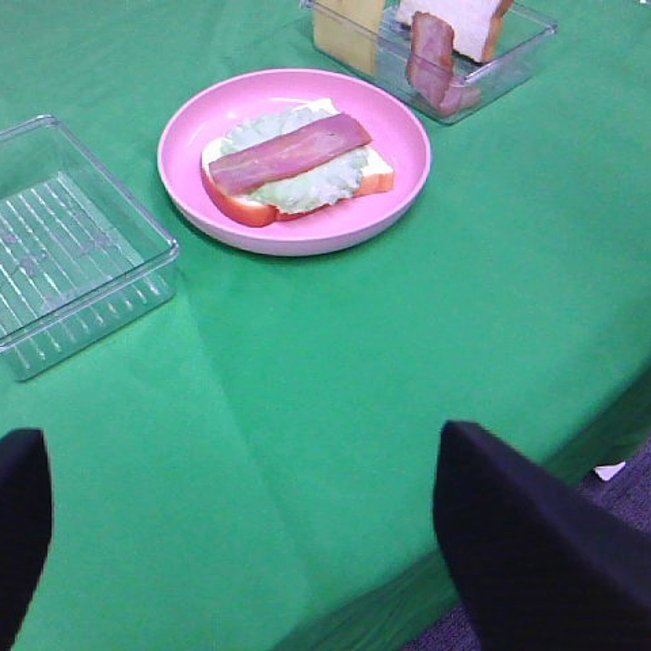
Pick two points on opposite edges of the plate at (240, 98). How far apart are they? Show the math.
Real size ≈ 20.8 cm
Edge pixels: (158, 162), (429, 162)
Apparent size = 429 - 158 = 271 px
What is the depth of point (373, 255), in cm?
48.7
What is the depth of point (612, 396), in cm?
41.9
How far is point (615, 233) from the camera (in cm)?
49.3
